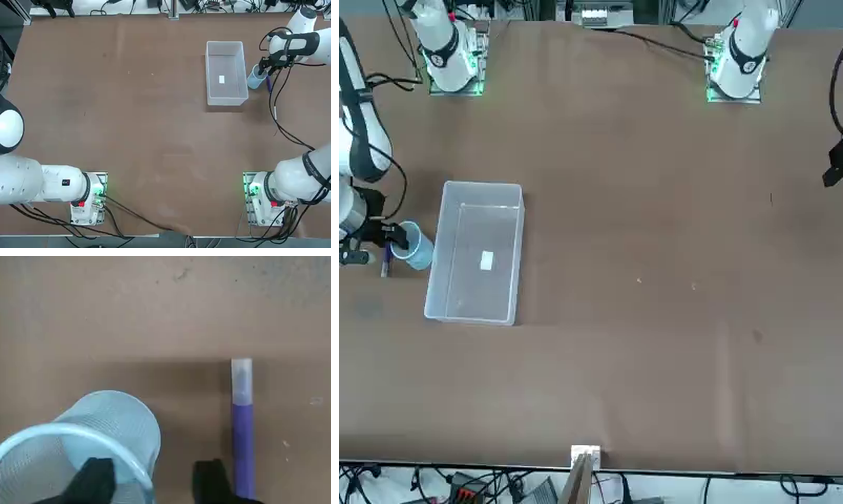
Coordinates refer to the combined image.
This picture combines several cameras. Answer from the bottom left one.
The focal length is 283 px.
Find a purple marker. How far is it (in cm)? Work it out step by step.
Position in the image: (242, 437)
Edge pixels: (231, 429), (253, 428)
Apparent span = √((253 − 231)² + (429 − 428)²) = 22 px
Actual span ≈ 1.6 cm
Distance from the camera = focal length × actual span ÷ apparent span = 283 × 1.6 ÷ 22 = 20.6 cm
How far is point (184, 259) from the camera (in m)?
0.208
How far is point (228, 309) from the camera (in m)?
0.214
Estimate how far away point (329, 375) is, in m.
0.221
